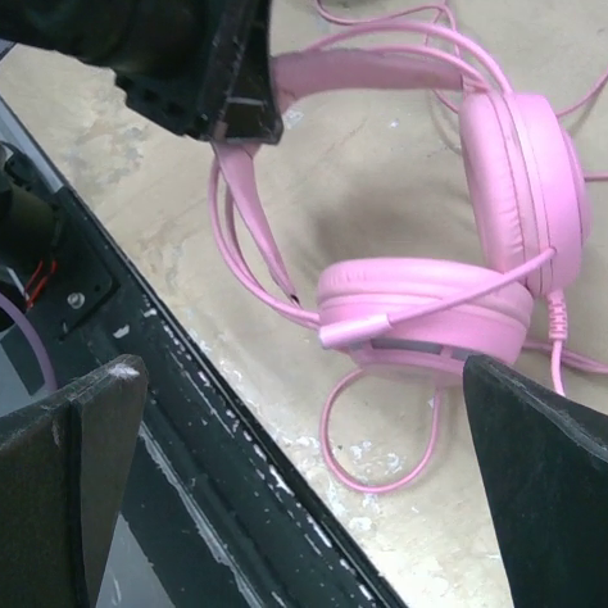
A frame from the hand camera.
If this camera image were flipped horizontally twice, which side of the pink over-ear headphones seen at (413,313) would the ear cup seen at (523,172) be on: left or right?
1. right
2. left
1. right

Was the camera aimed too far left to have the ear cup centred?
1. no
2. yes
2. yes

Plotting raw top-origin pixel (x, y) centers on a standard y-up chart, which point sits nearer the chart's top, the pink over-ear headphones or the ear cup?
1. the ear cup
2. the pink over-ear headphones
2. the pink over-ear headphones

